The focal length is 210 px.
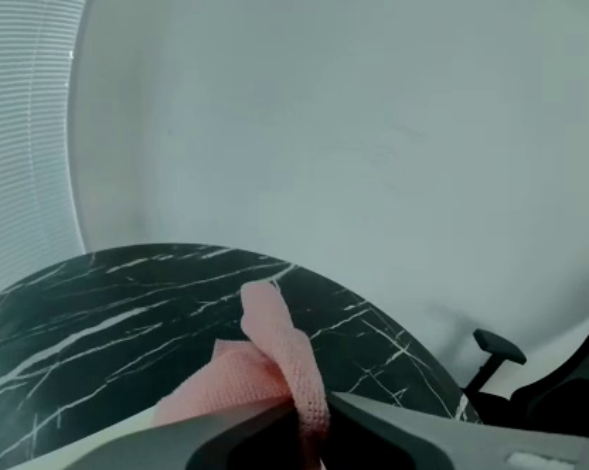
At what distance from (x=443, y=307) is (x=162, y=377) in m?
0.72

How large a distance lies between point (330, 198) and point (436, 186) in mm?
292

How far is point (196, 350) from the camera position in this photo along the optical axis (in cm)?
21.0

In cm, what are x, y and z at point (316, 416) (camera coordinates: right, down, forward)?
(0.8, 7.9, 7.1)

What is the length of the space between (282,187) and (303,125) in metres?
0.19

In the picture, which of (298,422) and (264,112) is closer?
(298,422)

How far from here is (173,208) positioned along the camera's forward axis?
2.873 feet

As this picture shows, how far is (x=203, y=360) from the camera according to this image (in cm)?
20.0

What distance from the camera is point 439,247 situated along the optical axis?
1.732 ft

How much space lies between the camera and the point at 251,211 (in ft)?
2.40

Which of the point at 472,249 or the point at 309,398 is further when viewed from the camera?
the point at 472,249

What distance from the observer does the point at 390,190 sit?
0.55 metres

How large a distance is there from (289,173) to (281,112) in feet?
0.60

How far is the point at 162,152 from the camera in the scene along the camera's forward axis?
832mm

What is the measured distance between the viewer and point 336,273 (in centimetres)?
66.3

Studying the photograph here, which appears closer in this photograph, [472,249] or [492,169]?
[492,169]

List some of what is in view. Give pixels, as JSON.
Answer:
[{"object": "cloth", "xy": [265, 371]}]

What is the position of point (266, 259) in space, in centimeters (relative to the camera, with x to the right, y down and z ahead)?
(-5.7, 5.0, 43.9)
